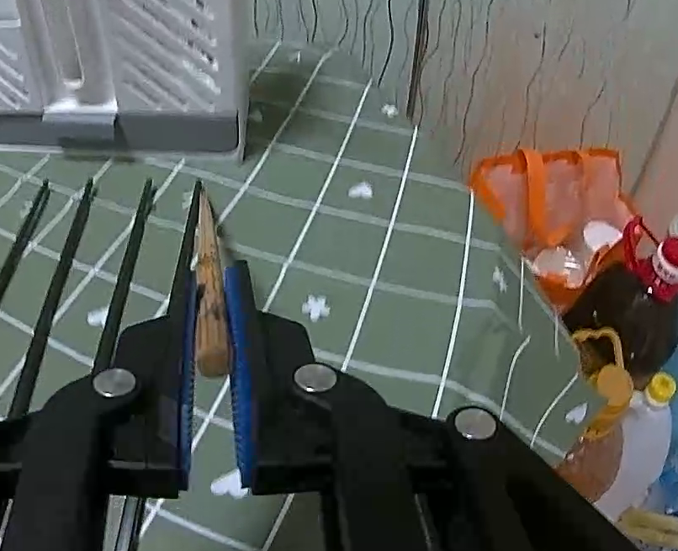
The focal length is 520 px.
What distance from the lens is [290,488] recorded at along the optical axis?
0.257 feet

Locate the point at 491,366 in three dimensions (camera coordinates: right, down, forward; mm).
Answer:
(81, 50, 263)

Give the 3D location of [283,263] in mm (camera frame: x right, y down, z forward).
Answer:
(-31, -7, 291)

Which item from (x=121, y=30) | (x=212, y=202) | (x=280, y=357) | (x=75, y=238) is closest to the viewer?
(x=280, y=357)

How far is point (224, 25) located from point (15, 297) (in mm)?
196

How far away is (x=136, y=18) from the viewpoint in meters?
0.25

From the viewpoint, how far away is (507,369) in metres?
0.27

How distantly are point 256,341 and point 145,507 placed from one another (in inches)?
5.73

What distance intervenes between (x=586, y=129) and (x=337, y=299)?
0.66m

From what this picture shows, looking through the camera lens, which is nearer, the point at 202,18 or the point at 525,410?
the point at 202,18

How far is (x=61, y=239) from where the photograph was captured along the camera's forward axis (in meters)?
0.28

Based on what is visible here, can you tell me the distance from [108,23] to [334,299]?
0.20 metres

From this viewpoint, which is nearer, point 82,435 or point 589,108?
point 82,435

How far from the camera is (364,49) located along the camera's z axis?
0.72 metres

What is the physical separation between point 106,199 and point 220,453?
0.598ft

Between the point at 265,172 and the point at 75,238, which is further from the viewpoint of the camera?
the point at 265,172

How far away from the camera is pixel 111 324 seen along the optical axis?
0.803 feet

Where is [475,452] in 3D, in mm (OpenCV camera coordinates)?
(22, 28, 76)

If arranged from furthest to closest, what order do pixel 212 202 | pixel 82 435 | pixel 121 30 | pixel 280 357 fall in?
pixel 212 202 → pixel 121 30 → pixel 280 357 → pixel 82 435

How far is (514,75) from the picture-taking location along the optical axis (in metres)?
0.70

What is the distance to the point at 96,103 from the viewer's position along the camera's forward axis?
300 millimetres

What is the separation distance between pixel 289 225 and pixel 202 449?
0.481 ft

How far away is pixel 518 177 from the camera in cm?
65.5
